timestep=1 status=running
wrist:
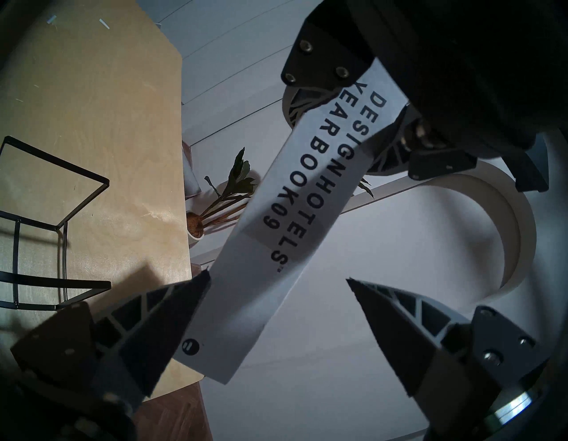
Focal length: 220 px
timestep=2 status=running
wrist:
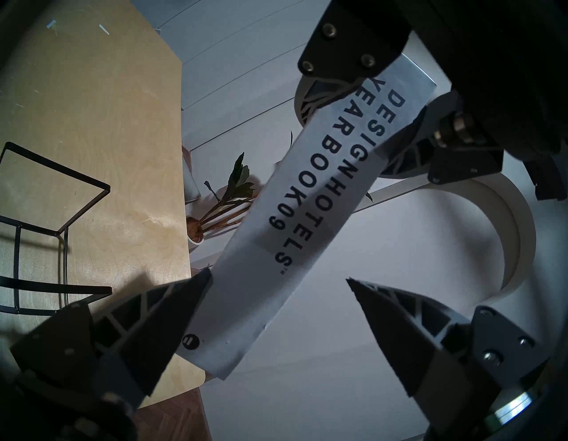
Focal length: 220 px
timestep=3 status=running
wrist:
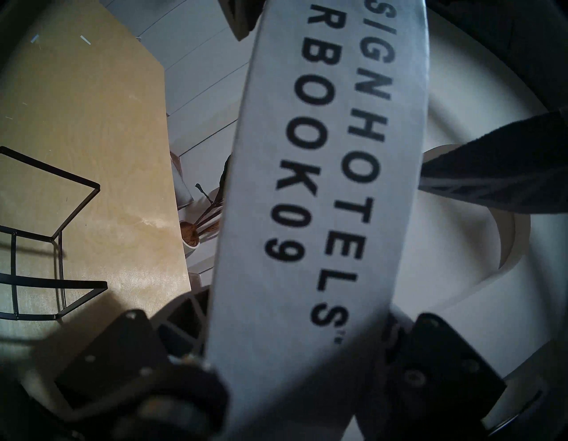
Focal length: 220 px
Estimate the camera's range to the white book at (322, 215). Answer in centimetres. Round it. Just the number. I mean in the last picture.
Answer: 6
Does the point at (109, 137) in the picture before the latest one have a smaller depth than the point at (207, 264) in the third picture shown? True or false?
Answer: True.
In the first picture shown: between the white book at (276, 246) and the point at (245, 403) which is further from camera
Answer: point at (245, 403)
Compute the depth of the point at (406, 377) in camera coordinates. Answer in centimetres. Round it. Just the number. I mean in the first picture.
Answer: 7
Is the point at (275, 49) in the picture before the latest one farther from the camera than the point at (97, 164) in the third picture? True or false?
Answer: True.
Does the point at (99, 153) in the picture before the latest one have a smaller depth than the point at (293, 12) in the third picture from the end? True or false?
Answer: True.
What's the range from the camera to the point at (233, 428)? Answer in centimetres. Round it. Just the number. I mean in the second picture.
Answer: 104
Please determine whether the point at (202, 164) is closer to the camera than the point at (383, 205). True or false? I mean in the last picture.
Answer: False.
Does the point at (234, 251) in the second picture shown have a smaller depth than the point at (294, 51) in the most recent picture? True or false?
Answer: False.
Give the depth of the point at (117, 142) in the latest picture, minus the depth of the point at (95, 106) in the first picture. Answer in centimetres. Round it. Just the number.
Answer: 8
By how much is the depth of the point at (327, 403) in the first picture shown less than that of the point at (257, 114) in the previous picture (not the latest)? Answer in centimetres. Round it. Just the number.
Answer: 108
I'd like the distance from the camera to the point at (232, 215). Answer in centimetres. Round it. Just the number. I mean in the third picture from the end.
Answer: 149
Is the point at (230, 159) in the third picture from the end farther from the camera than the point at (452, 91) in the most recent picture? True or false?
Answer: True.
